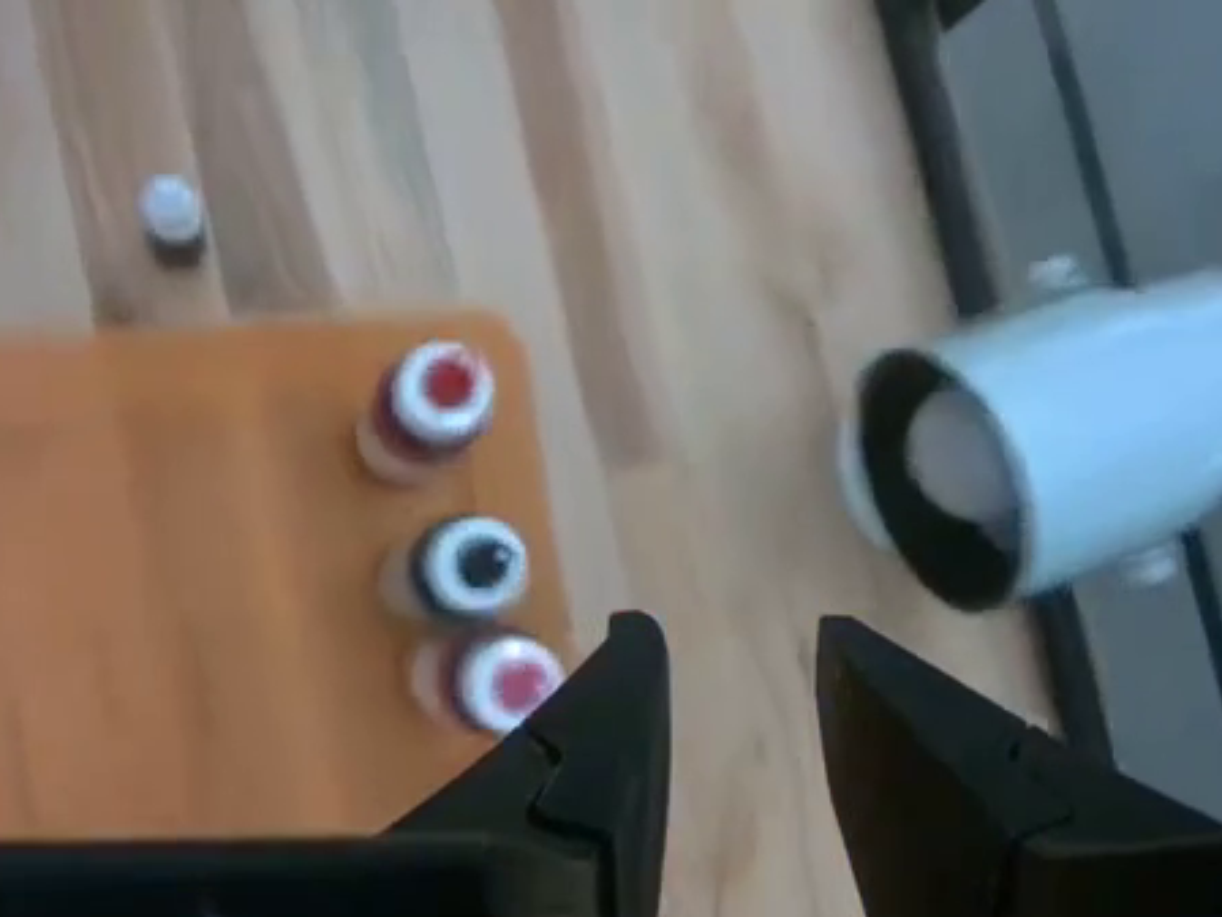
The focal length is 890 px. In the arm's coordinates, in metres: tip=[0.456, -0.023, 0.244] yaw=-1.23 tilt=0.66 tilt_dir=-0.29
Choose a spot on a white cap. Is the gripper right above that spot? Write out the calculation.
White cap: at (507, 670)
Spot straight below the gripper: (438, 640)
Offset right in the picture ≈ 0.012 m
Offset up in the picture ≈ -0.008 m
Picture right, in the arm's axes = (cos(yaw), sin(yaw)) = (cos(-1.23), sin(-1.23)) = (0.334, -0.942)
Picture up, in the arm's axes = (-sin(yaw), cos(yaw)) = (0.942, 0.334)
Move = offset right × picture right + offset up × picture up = 0.012 × (0.334, -0.942) + (-0.008) × (0.942, 0.334) = (-0.004, -0.014) m
Target = tip + move = (0.456, -0.023) + (-0.004, -0.014) = (0.452, -0.037) m
Length of the move = √((-0.004)² + (-0.014)²) = 0.015 m
Lined up (within 0.02 m)? 0.015 < 0.02, so yes
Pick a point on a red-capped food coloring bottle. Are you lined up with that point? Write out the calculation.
Red-capped food coloring bottle: at (428, 417)
Spot straight below the gripper: (438, 640)
Offset right in the picture ≈ -0.012 m
Offset up in the picture ≈ 0.064 m
Picture right, in the arm's axes = (cos(yaw), sin(yaw)) = (cos(-1.23), sin(-1.23)) = (0.334, -0.942)
Picture up, in the arm's axes = (-sin(yaw), cos(yaw)) = (0.942, 0.334)
Move = offset right × picture right + offset up × picture up = -0.012 × (0.334, -0.942) + 0.064 × (0.942, 0.334) = (0.056, 0.033) m
Target = tip + move = (0.456, -0.023) + (0.056, 0.033) = (0.512, 0.010) m
Length of the move = √(0.056² + 0.033²) = 0.065 m
Lined up (within 0.02 m)? 0.065 ≥ 0.02, so no
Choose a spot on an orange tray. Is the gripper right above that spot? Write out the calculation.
Orange tray: at (126, 518)
Spot straight below the gripper: (438, 640)
Offset right in the picture ≈ -0.098 m
Offset up in the picture ≈ 0.041 m
Picture right, in the arm's axes = (cos(yaw), sin(yaw)) = (cos(-1.23), sin(-1.23)) = (0.334, -0.942)
Picture up, in the arm's axes = (-sin(yaw), cos(yaw)) = (0.942, 0.334)
Move = offset right × picture right + offset up × picture up = -0.098 × (0.334, -0.942) + 0.041 × (0.942, 0.334) = (0.006, 0.106) m
Target = tip + move = (0.456, -0.023) + (0.006, 0.106) = (0.462, 0.083) m
Length of the move = √(0.006² + 0.106²) = 0.106 m
Lined up (within 0.02 m)? 0.106 ≥ 0.02, so no
